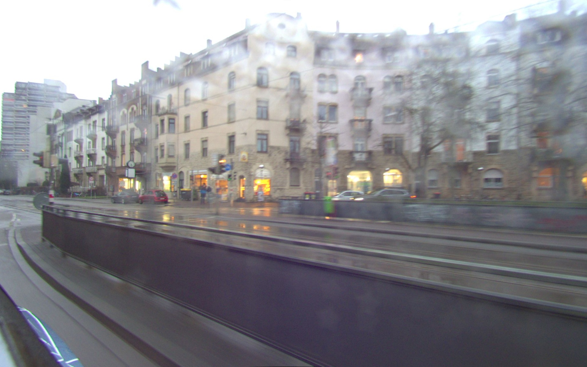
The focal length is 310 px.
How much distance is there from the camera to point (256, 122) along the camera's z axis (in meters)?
32.1

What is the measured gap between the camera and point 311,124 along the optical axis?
3389cm

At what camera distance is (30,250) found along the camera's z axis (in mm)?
7019

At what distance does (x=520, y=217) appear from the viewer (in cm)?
915

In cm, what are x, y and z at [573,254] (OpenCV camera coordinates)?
(628, 155, 674)

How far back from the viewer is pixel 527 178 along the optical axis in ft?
102

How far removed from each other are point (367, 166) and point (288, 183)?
921 cm

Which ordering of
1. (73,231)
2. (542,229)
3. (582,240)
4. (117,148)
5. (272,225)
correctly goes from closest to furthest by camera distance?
1. (73,231)
2. (582,240)
3. (542,229)
4. (272,225)
5. (117,148)

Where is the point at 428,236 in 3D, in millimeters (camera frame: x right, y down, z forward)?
(4096, 1540, 8968)

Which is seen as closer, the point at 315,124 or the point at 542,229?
the point at 542,229

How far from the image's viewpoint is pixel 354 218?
41.4ft

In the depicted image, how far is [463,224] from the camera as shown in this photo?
33.2 feet

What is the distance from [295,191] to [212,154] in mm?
10793

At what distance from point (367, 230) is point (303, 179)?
23417mm

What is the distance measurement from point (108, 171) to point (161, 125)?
70.2ft

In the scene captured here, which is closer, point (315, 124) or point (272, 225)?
point (272, 225)

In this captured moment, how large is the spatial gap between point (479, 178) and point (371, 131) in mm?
12354

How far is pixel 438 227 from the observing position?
408 inches

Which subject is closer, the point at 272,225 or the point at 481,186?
the point at 272,225

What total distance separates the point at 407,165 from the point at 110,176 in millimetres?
49516

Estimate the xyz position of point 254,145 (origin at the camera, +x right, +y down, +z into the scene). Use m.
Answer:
(-3.60, -3.74, 31.94)

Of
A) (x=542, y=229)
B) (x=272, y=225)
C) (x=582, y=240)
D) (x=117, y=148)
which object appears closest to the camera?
(x=582, y=240)

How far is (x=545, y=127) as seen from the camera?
30.7 m
